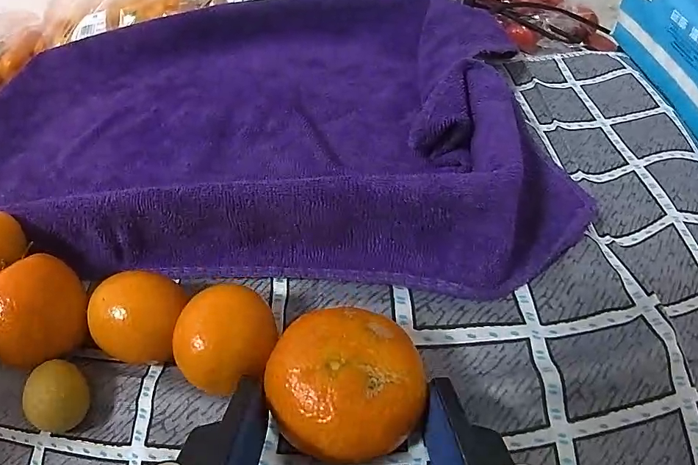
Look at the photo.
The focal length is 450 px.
the purple towel seen at (326,134) camera distance (centimetres)	20.9
distance from the purple towel seen at (326,134) to the large orange seen at (346,376) (centimetres)	14.0
the large orange seen at (346,376) width estimate (centimetres)	3.9
